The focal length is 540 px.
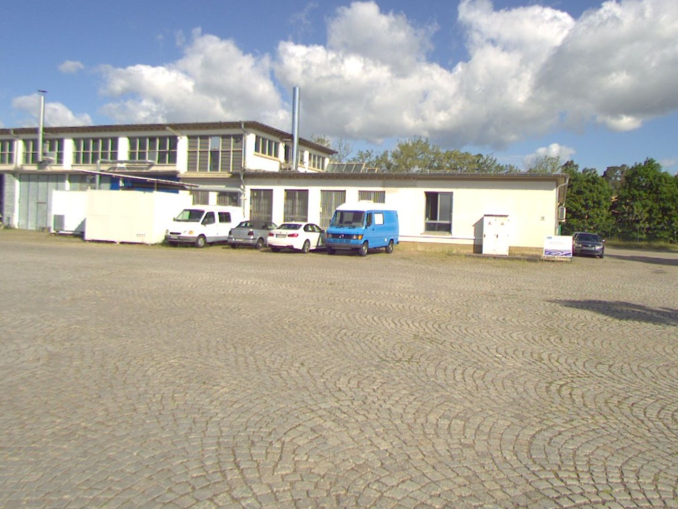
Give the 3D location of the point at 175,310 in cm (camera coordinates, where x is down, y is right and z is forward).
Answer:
(83, -249, 855)

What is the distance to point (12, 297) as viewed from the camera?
955cm

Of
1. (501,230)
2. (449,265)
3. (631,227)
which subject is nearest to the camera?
(449,265)

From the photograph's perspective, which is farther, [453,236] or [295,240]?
[453,236]

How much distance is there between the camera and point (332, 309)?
363 inches

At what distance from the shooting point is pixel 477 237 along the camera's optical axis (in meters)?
28.7

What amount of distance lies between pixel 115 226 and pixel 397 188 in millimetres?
15159

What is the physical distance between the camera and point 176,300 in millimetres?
9599

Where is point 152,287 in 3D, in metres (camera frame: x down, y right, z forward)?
(0.63, -3.74, 11.25)

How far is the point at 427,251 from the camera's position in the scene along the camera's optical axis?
1117 inches

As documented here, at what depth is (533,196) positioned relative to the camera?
90.1 ft

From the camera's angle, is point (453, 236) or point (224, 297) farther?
point (453, 236)

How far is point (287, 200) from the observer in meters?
33.4

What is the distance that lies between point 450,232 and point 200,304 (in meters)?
21.8

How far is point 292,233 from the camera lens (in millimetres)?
24765

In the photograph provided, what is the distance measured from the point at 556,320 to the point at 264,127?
28443 millimetres

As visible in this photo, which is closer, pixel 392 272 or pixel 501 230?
pixel 392 272

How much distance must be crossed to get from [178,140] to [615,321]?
32005 millimetres

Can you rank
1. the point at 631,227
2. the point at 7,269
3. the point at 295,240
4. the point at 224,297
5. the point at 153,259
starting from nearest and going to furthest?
the point at 224,297 → the point at 7,269 → the point at 153,259 → the point at 295,240 → the point at 631,227

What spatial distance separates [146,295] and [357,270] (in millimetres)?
7672

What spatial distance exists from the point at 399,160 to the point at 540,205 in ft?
164

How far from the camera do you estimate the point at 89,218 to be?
2955cm

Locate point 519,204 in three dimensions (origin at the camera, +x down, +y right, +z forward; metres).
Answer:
(-2.48, 9.41, 27.76)
